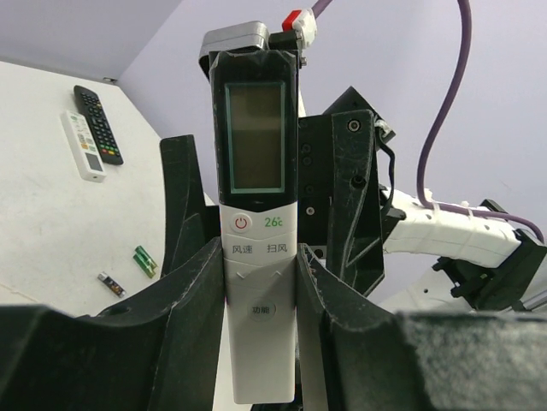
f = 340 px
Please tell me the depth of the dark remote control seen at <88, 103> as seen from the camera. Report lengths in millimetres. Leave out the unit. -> 642
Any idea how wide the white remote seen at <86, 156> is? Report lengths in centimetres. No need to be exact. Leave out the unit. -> 4
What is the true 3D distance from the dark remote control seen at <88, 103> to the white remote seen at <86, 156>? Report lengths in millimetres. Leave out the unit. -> 158
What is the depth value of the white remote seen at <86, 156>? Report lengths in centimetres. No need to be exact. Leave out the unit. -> 55
